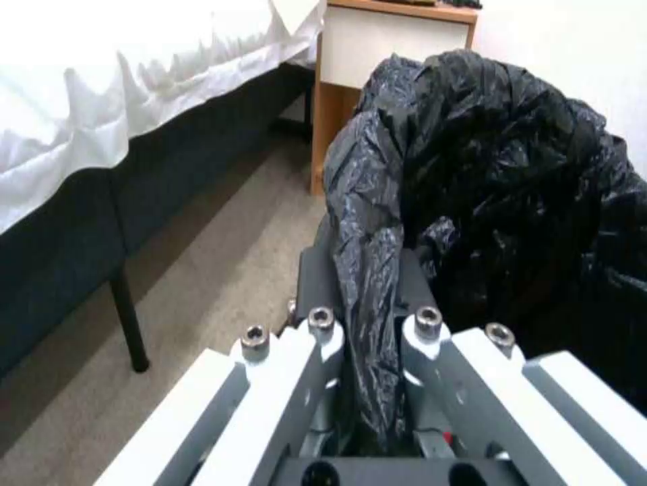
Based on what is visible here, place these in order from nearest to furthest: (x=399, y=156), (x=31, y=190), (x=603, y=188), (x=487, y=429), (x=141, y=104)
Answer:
(x=487, y=429), (x=399, y=156), (x=603, y=188), (x=31, y=190), (x=141, y=104)

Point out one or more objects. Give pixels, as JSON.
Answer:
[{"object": "black bag", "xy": [484, 175]}]

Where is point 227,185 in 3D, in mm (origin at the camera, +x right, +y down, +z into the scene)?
(-316, -141, 1085)

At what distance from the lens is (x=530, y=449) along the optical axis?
0.055m

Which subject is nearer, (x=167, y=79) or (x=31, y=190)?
(x=31, y=190)

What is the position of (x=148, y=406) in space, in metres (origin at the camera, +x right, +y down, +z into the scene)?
(-0.300, 0.212, 0.560)

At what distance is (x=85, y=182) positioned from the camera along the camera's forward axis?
394 millimetres

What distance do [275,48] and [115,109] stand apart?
1.429ft

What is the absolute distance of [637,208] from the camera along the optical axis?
0.162m

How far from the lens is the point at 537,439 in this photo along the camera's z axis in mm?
55

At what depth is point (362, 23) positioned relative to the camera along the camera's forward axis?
0.837m

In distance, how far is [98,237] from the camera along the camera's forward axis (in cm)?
43.5

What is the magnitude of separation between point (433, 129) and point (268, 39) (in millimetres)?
629

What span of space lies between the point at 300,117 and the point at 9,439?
46.95 inches

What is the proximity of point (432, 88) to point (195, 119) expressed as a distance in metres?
0.545

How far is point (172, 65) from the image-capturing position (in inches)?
17.13

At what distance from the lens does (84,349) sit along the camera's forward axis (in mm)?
619

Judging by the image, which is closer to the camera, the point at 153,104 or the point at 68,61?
the point at 68,61
